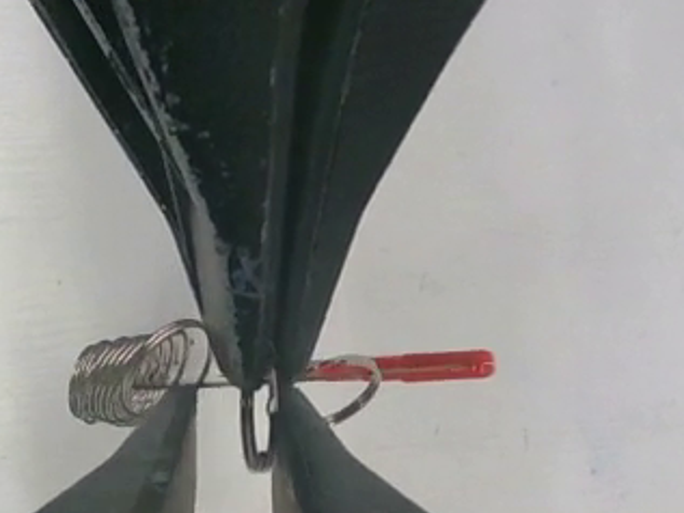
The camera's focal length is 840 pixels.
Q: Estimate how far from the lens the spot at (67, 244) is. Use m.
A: Looks like 0.353 metres.
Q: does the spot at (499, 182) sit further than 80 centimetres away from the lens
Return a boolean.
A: False
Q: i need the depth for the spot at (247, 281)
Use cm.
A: It's roughly 11.6 centimetres from the lens.
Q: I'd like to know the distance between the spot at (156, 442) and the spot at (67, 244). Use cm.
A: It's about 26.0 centimetres.
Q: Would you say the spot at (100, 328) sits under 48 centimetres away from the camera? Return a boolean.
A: True
